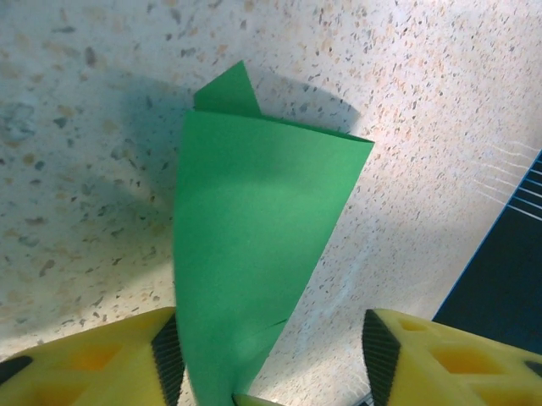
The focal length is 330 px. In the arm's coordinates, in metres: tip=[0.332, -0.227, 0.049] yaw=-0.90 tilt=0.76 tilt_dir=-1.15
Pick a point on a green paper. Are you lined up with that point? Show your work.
Green paper: pixel (266, 183)
Spot straight below the gripper: (214, 264)
Gap right in the picture ≈ 0.024 m
Gap up in the picture ≈ 0.021 m
Picture right, in the arm's axes = (cos(yaw), sin(yaw)) = (cos(-0.90), sin(-0.90)) = (0.622, -0.783)
Picture up, in the arm's axes = (-sin(yaw), cos(yaw)) = (0.783, 0.622)
Move = gap right × picture right + gap up × picture up = 0.024 × (0.622, -0.783) + 0.021 × (0.783, 0.622) = (0.031, -0.006) m
Target = tip + move = (0.332, -0.227) + (0.031, -0.006) = (0.363, -0.233) m
Length of the move = √(0.031² + (-0.006)²) = 0.032 m
Lined up (within 0.02 m)? 0.032 ≥ 0.02, so no
